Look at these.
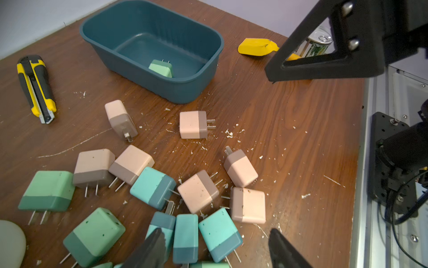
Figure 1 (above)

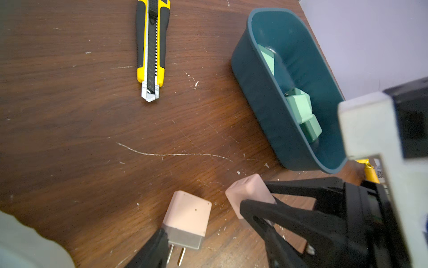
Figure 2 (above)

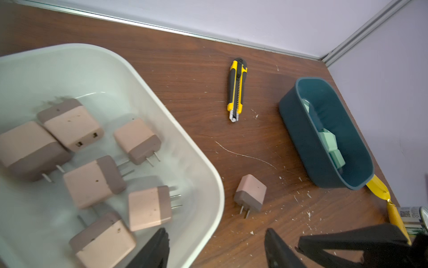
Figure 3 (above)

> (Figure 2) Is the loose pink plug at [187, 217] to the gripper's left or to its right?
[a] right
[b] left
b
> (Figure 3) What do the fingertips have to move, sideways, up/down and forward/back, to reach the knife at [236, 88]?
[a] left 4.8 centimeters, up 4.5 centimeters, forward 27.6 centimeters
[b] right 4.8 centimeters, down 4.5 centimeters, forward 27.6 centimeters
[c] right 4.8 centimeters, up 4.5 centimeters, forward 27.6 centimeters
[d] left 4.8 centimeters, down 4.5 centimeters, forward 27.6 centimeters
c
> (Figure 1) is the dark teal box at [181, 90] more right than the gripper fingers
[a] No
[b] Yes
a
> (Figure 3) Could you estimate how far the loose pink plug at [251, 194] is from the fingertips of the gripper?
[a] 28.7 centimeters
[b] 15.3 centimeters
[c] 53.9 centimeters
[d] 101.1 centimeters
b
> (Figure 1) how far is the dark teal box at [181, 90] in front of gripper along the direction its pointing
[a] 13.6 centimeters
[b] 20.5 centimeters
b
